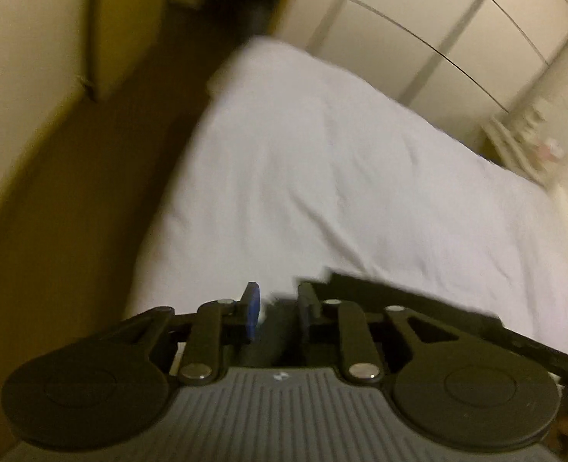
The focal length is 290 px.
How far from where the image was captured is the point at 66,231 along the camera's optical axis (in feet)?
2.931

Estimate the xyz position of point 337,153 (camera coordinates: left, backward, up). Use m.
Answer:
(-0.124, -0.649, 0.179)

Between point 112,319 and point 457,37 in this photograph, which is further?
point 457,37

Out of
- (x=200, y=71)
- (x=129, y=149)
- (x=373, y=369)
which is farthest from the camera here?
(x=200, y=71)

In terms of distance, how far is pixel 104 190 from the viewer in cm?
104.5

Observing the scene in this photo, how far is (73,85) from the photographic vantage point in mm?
1033

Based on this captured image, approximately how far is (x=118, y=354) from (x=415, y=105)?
2406 mm

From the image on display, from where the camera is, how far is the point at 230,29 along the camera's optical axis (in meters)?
2.238

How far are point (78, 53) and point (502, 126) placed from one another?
9.753 ft

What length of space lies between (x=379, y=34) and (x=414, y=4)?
1.179 ft

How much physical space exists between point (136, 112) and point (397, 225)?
141.9 centimetres

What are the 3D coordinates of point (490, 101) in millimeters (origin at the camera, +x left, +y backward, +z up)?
(-1687, -1724, 1036)

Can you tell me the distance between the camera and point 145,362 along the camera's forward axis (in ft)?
0.200

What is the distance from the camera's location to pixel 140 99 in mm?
1372

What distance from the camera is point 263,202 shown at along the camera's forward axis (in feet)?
1.637

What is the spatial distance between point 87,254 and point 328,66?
1.145 m

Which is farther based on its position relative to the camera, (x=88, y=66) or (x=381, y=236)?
(x=88, y=66)

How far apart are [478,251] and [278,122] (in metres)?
0.707

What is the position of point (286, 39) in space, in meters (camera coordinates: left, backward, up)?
(-0.026, -1.679, 1.324)

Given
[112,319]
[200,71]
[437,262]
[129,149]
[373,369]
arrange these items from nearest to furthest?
1. [373,369]
2. [437,262]
3. [112,319]
4. [129,149]
5. [200,71]

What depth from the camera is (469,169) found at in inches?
40.77

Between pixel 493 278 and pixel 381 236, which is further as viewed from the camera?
pixel 493 278

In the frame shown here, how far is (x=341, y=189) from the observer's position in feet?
1.919
